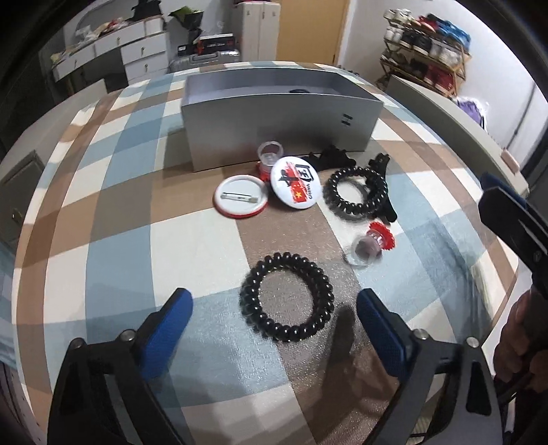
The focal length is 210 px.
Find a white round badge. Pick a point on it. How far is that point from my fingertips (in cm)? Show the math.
Where the fingertips would meet: at (274, 289), depth ≈ 13.1 cm
White round badge: at (294, 179), depth ≈ 15.3 cm
Forward = object depth - fingertip depth = 15.3 - 13.1 = 2.2 cm
Right of the fingertips ≈ 1.5 cm
Down from the fingertips ≈ -7.5 cm
Total distance = √(forward² + right² + down²) = √(2.2² + 1.5² + (-7.5)²) = 8.0 cm
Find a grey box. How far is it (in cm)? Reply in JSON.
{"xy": [233, 110], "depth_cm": 13.4}
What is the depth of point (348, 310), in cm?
11.9
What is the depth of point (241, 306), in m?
0.12
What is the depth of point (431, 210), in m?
0.17
